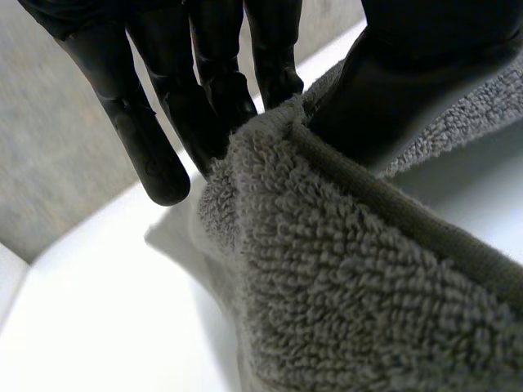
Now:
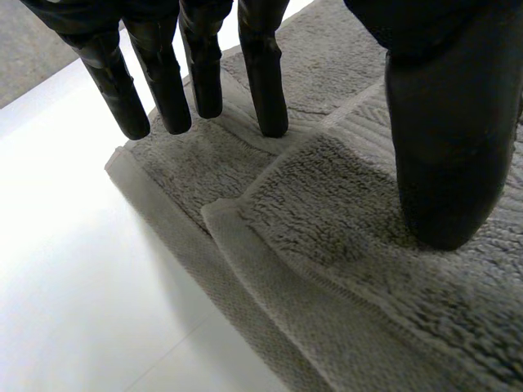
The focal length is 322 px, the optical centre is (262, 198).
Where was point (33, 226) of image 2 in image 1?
[116, 322]
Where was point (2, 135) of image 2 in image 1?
[98, 235]
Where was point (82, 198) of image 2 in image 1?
[154, 300]
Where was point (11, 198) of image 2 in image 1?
[101, 294]
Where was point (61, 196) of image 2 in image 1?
[138, 296]
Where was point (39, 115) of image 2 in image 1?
[126, 218]
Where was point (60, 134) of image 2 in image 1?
[141, 238]
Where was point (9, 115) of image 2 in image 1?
[104, 216]
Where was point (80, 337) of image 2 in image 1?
out of view
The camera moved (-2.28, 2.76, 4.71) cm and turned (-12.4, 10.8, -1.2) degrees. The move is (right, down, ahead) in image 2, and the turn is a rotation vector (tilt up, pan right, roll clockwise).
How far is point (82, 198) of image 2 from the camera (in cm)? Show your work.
Same point in image 1: (154, 300)
Lens distortion: small
With the camera's turn undone = (154, 300) rotated by (12.4, -10.8, 1.2) degrees = (86, 229)
Parallax in y = 229 - 198 = 31 px
Pixels from centre = 229 - 198 = 31 px
Depth = (focal length × move down - pixels from centre × move ahead) / parallax = (322 × 2.76 - 31 × 4.71) / 31 = (888.72 - 146.01) / 31 = 742.71 / 31 = 24.0 cm
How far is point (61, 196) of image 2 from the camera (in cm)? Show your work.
Same point in image 1: (138, 296)
Lens distortion: small
With the camera's turn undone = (138, 296) rotated by (12.4, -10.8, 1.2) degrees = (68, 226)
Parallax in y = 226 - 196 = 30 px
Pixels from centre = 226 - 198 = 28 px
Depth = (focal length × move down - pixels from centre × move ahead) / parallax = (322 × 2.76 - 28 × 4.71) / 30 = (888.72 - 131.88) / 30 = 756.84 / 30 = 25.2 cm
